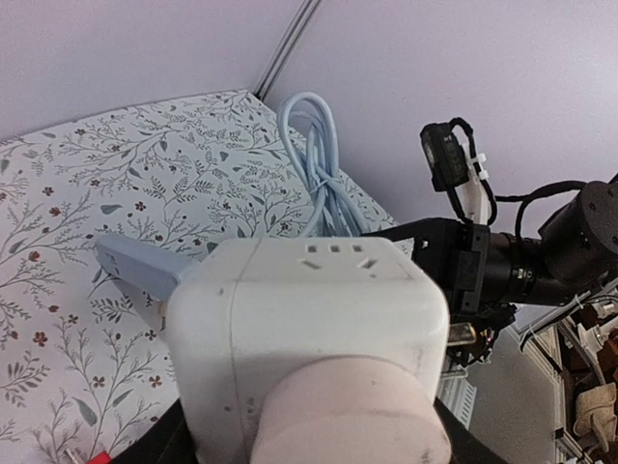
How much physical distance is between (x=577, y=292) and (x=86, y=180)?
59.3cm

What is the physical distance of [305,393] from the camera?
52 millimetres

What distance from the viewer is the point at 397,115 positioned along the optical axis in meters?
0.745

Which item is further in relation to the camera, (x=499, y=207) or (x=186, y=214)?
(x=499, y=207)

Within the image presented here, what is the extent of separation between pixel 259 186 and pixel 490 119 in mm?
529

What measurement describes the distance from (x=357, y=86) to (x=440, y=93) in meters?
0.208

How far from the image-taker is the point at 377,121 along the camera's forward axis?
77.6cm

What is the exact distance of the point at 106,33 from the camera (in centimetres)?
39.4

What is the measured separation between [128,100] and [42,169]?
0.240 meters

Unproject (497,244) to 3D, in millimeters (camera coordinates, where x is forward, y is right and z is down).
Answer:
(225, 148, 13)

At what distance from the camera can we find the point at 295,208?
61.5 cm

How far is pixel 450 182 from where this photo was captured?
235 mm

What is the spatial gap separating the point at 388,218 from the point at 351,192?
0.111 metres

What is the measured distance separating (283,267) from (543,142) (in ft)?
2.522

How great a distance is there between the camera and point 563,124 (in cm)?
54.9

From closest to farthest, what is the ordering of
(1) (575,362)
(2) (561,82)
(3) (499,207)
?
1. (2) (561,82)
2. (3) (499,207)
3. (1) (575,362)

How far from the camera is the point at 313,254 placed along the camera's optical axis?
0.268 ft

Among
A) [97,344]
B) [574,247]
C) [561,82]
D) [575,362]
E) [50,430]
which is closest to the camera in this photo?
[574,247]

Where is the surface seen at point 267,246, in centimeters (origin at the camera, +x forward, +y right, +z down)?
(8.7, -1.0, 0.5)

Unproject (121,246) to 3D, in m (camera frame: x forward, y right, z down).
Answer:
(0.316, -0.199, 0.020)

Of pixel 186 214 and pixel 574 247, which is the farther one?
pixel 186 214

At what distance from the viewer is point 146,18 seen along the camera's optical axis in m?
0.435

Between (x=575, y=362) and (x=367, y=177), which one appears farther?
(x=575, y=362)
